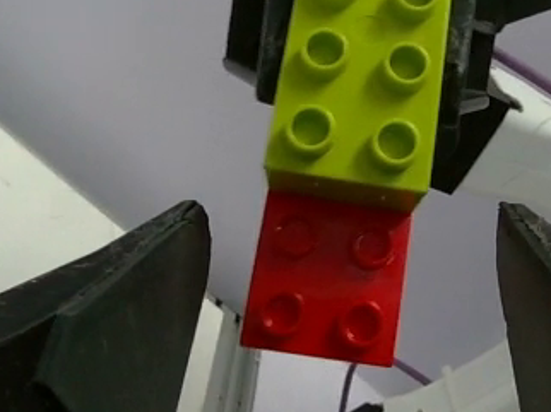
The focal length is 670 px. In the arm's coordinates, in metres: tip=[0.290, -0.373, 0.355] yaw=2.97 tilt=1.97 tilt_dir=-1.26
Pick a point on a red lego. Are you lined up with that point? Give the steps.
Red lego: at (324, 298)
Spot straight below the gripper: (349, 216)
Gap right in the picture ≈ 0.005 m, ignoring height (the point only appears left of the landing spot because of the viewpoint)
Gap up in the picture ≈ -0.017 m
Picture right, in the arm's axes = (cos(yaw), sin(yaw)) = (cos(2.97), sin(2.97)) = (-0.985, 0.171)
Picture up, in the arm's axes = (-sin(yaw), cos(yaw)) = (-0.171, -0.985)
Move = gap right × picture right + gap up × picture up = 0.005 × (-0.985, 0.171) + (-0.017) × (-0.171, -0.985) = (-0.002, 0.018) m
Goal = tip + move = (0.290, -0.373) + (-0.002, 0.018) = (0.288, -0.355) m
Length of the move = √((-0.002)² + 0.018²) = 0.018 m
Lined up (within 0.02 m)? 0.018 < 0.02, so yes
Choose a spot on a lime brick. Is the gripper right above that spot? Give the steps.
Lime brick: at (361, 74)
Spot straight below the gripper: (349, 216)
Gap right in the picture ≈ -0.023 m
Gap up in the picture ≈ -0.008 m, ignoring height (the point only appears above the landing spot because of the viewpoint)
Picture right, in the arm's axes = (cos(yaw), sin(yaw)) = (cos(2.97), sin(2.97)) = (-0.985, 0.171)
Picture up, in the arm's axes = (-sin(yaw), cos(yaw)) = (-0.171, -0.985)
Move = gap right × picture right + gap up × picture up = -0.023 × (-0.985, 0.171) + (-0.008) × (-0.171, -0.985) = (0.024, 0.004) m
Goal = tip + move = (0.290, -0.373) + (0.024, 0.004) = (0.314, -0.369) m
Length of the move = √(0.024² + 0.004²) = 0.024 m
Lined up (within 0.02 m)? 0.024 ≥ 0.02, so no
